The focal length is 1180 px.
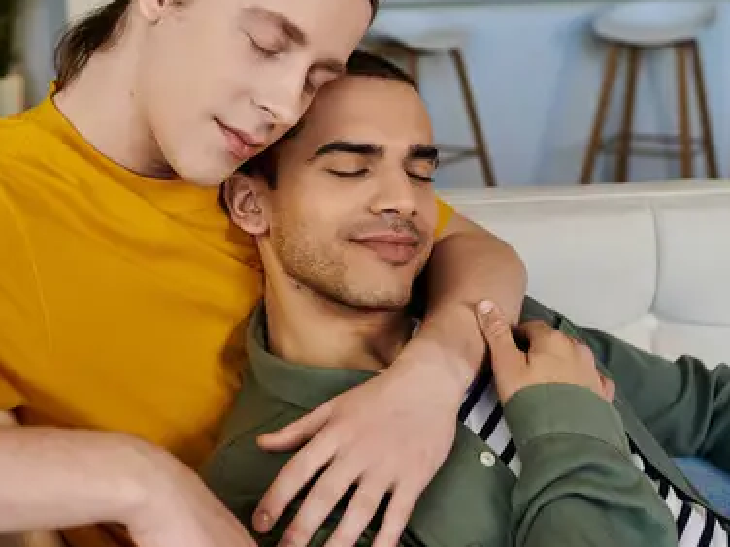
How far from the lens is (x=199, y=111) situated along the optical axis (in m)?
1.07

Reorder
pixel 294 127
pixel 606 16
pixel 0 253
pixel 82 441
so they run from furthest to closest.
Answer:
pixel 606 16 → pixel 294 127 → pixel 0 253 → pixel 82 441

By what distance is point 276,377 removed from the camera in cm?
114

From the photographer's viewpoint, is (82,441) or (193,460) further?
(193,460)

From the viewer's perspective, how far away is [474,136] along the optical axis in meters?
4.79

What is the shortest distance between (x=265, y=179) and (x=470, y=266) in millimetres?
244

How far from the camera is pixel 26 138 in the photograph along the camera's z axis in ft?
3.74

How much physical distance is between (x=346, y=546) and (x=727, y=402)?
0.62 metres

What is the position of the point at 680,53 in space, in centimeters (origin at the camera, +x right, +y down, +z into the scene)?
(124, -87, 470)

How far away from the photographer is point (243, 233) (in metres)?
1.29

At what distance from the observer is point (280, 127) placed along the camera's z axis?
1.09 m

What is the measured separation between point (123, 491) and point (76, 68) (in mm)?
566

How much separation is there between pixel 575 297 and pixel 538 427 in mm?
605

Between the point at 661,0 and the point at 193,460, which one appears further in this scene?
the point at 661,0

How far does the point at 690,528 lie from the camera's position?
1.17m

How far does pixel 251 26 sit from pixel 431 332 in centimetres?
34

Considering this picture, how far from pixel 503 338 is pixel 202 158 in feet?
1.15

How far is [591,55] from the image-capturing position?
4791 mm

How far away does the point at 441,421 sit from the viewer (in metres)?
1.07

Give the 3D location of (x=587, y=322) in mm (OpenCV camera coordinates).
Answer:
(307, 68, 1658)

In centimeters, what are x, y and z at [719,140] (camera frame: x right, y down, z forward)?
(145, -55, 492)

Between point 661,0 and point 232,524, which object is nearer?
point 232,524

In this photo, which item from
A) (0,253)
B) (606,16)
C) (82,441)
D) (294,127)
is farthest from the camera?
(606,16)
